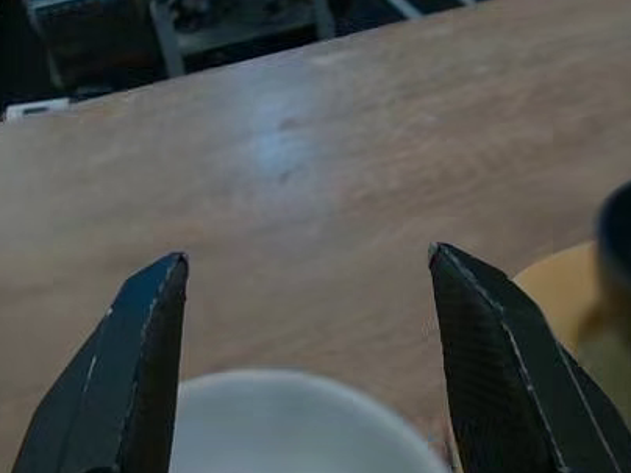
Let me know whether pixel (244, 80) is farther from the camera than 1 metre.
No.
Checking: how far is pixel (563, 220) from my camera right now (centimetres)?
Pixel (563, 220) lies at roughly 35.0 centimetres from the camera.
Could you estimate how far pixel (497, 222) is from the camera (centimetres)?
In camera coordinates, pixel (497, 222) has a depth of 35.3 centimetres.
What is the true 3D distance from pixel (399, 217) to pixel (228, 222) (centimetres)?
The distance of pixel (399, 217) from pixel (228, 222) is about 9.8 centimetres.
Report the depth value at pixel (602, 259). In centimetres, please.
Pixel (602, 259) sits 24.0 centimetres from the camera.
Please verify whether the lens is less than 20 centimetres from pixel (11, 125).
No.
